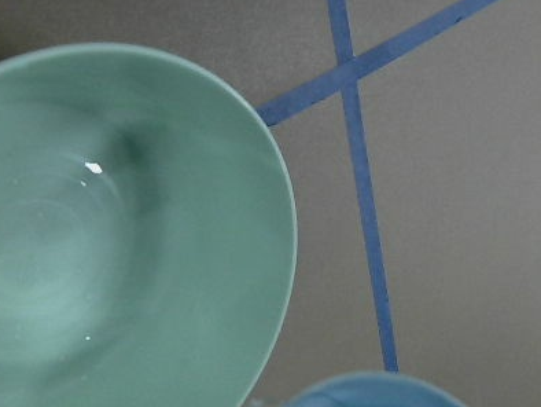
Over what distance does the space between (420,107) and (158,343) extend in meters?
0.168

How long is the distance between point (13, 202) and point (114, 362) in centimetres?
6.0

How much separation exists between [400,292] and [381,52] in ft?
0.404

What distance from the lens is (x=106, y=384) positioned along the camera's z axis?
0.196m

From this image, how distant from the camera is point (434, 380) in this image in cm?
36.6

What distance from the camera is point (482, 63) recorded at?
0.326 meters

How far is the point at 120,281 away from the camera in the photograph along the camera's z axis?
20.1 cm

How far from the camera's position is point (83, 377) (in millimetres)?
196

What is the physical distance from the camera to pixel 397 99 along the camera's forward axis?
284 millimetres

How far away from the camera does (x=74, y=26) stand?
0.178 metres

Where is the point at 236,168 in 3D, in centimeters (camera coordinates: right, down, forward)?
(-1.0, -1.0, 18.3)

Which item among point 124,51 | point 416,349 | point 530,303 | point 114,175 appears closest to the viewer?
point 124,51

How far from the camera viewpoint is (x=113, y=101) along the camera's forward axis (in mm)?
176

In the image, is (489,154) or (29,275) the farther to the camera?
(489,154)

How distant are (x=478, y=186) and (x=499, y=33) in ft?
0.274

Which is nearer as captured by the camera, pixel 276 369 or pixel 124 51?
pixel 124 51

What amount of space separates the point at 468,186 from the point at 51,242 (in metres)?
0.236

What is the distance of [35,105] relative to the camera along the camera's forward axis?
17.1 cm

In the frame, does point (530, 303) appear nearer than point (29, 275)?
No

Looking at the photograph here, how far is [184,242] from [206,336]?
1.19 inches

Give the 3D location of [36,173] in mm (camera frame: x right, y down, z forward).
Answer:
(-63, -8, 177)

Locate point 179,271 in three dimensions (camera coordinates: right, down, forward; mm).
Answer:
(-29, 22, 207)

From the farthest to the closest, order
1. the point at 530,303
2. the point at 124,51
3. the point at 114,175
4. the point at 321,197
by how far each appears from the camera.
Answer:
the point at 530,303 → the point at 321,197 → the point at 114,175 → the point at 124,51
